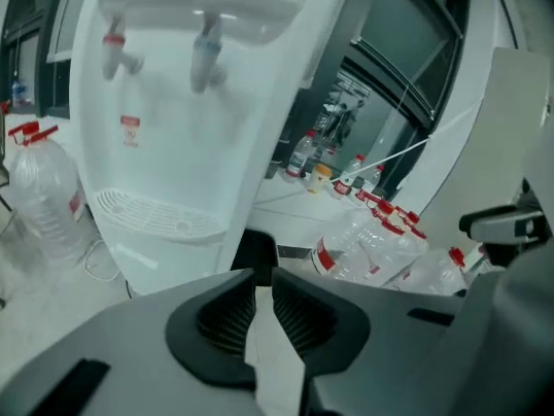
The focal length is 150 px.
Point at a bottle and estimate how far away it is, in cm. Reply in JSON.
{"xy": [304, 148], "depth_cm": 58.5}
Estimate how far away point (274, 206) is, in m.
0.59
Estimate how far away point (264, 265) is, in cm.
54.3
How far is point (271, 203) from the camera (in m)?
0.59
